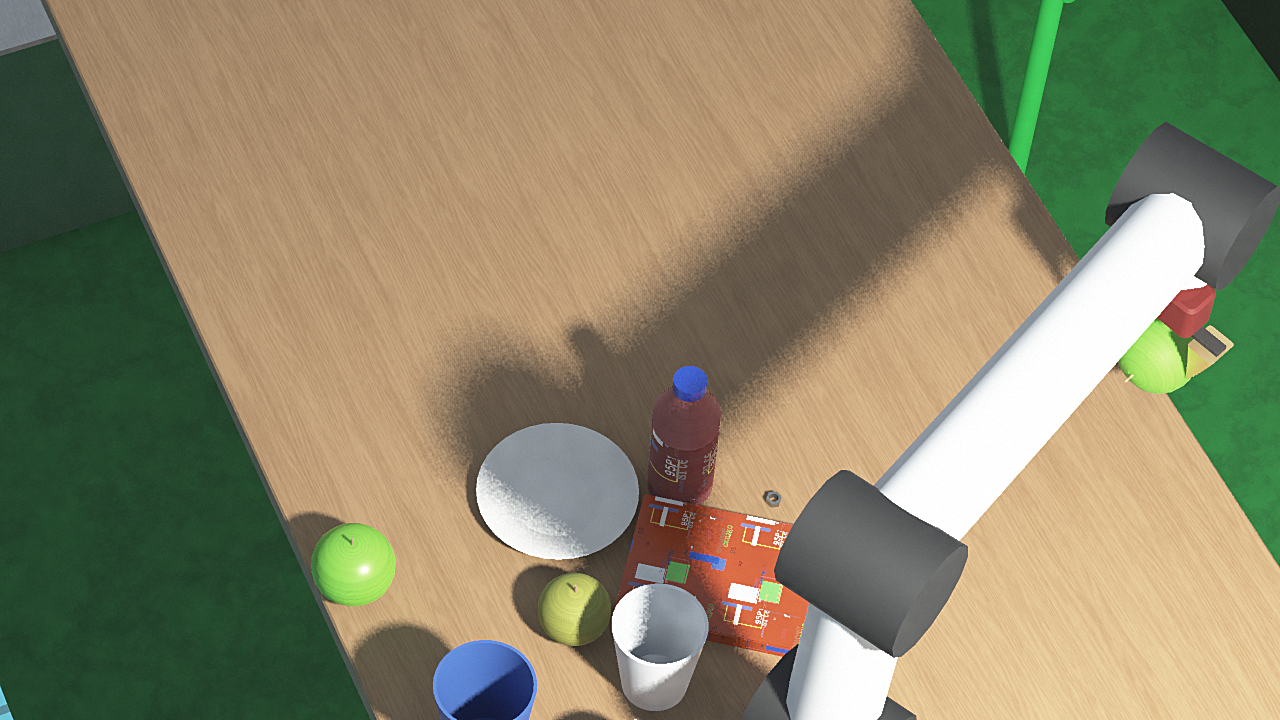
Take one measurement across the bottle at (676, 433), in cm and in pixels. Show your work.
True size: about 6.0 cm
Endpoints: (651, 430), (717, 438)
Size in pixels = sqrt((717 - 651)^2 + (438 - 430)^2) = 66 px
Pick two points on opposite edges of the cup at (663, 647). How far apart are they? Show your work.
True size: about 7.7 cm
Endpoints: (615, 647), (702, 647)
Size in pixels = 702 - 615 = 87 px
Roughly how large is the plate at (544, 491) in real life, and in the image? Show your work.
True size: about 14.8 cm
Endpoints: (476, 491), (638, 491)
Size in pixels = 638 - 476 = 162 px
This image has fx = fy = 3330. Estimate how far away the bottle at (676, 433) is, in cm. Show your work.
Depth = focal length * true size / size in pixels = 3330 * 6.0 / 66 = 302.7 cm
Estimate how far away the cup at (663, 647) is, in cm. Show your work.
Depth = focal length * true size / size in pixels = 3330 * 7.7 / 87 = 294.7 cm
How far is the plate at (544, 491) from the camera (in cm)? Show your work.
Depth = focal length * true size / size in pixels = 3330 * 14.8 / 162 = 304.2 cm
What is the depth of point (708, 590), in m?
2.99
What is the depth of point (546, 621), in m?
2.94
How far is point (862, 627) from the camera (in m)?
2.54
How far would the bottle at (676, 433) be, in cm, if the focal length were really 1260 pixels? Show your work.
Depth = focal length * true size / size in pixels = 1260 * 6.0 / 66 = 114.5 cm
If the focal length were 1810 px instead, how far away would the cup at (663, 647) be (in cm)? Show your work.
Depth = focal length * true size / size in pixels = 1810 * 7.7 / 87 = 160.2 cm
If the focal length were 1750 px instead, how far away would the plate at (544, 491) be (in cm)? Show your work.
Depth = focal length * true size / size in pixels = 1750 * 14.8 / 162 = 159.9 cm
